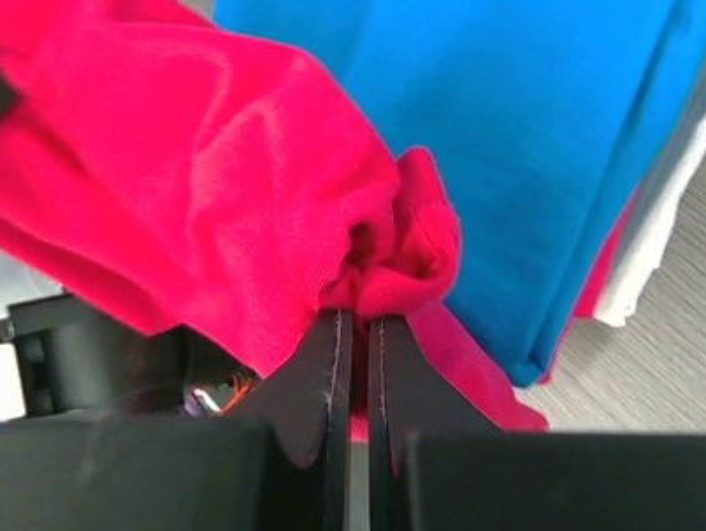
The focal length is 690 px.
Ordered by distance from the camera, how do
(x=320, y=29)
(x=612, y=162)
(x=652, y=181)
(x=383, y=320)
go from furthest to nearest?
(x=320, y=29) > (x=652, y=181) > (x=612, y=162) > (x=383, y=320)

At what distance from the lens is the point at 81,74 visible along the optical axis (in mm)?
170

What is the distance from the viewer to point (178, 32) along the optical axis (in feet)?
0.537

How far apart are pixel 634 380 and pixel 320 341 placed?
10.42 inches

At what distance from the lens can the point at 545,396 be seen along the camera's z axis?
0.359 meters

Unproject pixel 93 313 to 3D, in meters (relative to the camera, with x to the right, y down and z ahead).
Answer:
(-0.121, 0.022, 0.325)

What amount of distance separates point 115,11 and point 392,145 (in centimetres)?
15.2

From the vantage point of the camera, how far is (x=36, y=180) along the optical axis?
19.1 cm

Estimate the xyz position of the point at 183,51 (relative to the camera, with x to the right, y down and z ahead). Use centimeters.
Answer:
(-3.9, -5.0, 15.9)

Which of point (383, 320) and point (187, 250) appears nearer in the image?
point (383, 320)

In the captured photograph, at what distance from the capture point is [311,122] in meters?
0.142

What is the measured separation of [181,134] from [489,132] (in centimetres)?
15.2

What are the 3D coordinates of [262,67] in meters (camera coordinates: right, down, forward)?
(-0.020, -0.045, 0.155)

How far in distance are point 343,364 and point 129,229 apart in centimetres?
10.2

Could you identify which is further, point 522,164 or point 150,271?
point 522,164

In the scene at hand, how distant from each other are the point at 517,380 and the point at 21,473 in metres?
0.262

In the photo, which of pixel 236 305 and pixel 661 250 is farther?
pixel 661 250

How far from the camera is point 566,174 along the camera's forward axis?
0.262m

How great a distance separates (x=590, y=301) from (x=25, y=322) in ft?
0.836

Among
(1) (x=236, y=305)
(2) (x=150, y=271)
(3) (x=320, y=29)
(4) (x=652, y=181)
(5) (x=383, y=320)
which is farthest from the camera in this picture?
(3) (x=320, y=29)

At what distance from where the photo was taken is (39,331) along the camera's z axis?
0.324 m

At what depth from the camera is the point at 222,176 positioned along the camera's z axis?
0.146 m

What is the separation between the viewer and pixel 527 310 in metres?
0.270
